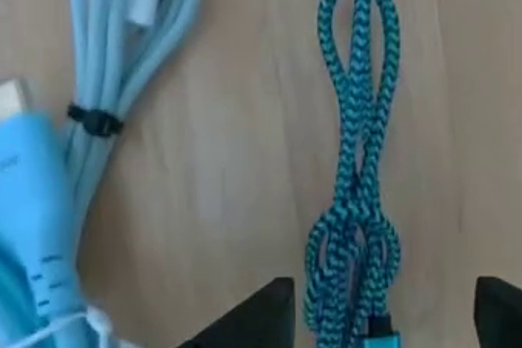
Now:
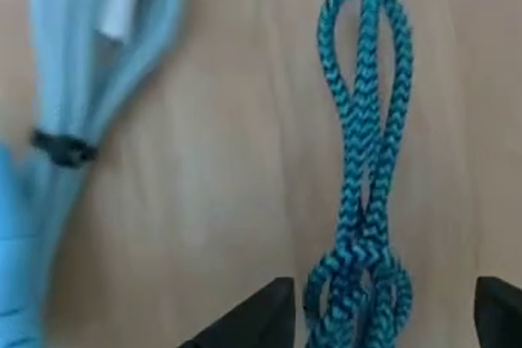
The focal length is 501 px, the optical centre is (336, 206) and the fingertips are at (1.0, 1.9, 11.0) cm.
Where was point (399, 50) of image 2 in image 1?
[388, 34]
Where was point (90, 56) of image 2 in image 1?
[119, 41]
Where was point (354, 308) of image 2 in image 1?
[350, 259]
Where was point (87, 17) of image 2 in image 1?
[117, 7]
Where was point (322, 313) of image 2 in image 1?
[321, 263]
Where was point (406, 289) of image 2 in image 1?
[395, 243]
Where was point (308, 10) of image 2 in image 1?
[309, 1]
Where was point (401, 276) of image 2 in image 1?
[390, 231]
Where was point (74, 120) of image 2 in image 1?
[105, 97]
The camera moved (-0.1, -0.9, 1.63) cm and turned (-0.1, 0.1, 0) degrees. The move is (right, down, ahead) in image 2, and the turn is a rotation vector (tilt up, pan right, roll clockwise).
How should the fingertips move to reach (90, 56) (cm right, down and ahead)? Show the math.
Same point in image 1: (119, 41)
Lens distortion: small
With the camera's turn undone = (119, 41) rotated by (0.1, -0.1, 0) degrees = (118, 40)
Parallax in x = 118 - 90 = 28 px
Pixels from centre = 118 - 336 = -218 px
Depth = (focal length * move right - pixels from centre * move ahead) / parallax = (501 * (-0.1) - (-218) * 1.63) / 28 = (-50.1 - (-355.34)) / 28 = 305.24 / 28 = 10.9 cm
Right of the camera = (x - centre x) * depth / focal length = (90 - 336) * 10.9 / 501 = -5.4 cm
Down from the camera = (y - centre y) * depth / focal length = (56 - 206) * 10.9 / 501 = -3.3 cm
Offset = (right, down, depth) - fingertips = (-5.4, -3.3, 10.9) - (1.0, 1.9, 11.0) = (-6.4, -5.2, -0.1) cm
Between the fingers? no
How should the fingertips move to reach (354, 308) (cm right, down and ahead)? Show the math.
Same point in image 1: (350, 259)
Lens distortion: small
With the camera's turn undone = (350, 259) rotated by (0.1, -0.1, 0) degrees = (349, 258)
Parallax in y = 258 - 308 = -50 px
Pixels from centre = 258 - 206 = 52 px
Depth = (focal length * move down - pixels from centre * move ahead) / parallax = (501 * (-0.9) - 52 * 1.63) / (-50) = (-450.9 - 84.76) / (-50) = -535.66 / (-50) = 10.7 cm
Right of the camera = (x - centre x) * depth / focal length = (354 - 336) * 10.7 / 501 = 0.4 cm
Down from the camera = (y - centre y) * depth / focal length = (308 - 206) * 10.7 / 501 = 2.2 cm
Offset = (right, down, depth) - fingertips = (0.4, 2.2, 10.7) - (1.0, 1.9, 11.0) = (-0.6, 0.3, -0.3) cm
Between the fingers? yes
